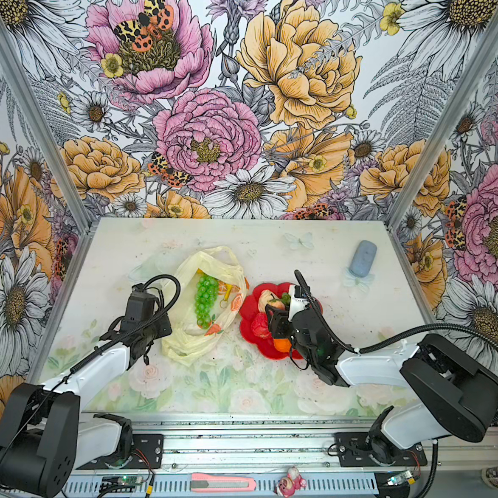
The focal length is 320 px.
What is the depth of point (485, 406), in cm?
44.6
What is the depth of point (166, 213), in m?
1.258
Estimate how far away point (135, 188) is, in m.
1.154
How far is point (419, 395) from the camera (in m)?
0.483
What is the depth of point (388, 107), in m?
0.934
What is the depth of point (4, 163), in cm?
82.4
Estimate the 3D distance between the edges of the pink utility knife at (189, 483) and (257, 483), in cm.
14.8
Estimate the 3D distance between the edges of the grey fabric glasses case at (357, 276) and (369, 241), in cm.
15.9
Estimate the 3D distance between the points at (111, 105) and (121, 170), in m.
0.223
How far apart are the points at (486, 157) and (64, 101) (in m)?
1.151
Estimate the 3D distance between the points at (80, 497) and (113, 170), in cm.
91.3
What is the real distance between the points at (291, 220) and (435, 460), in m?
0.841
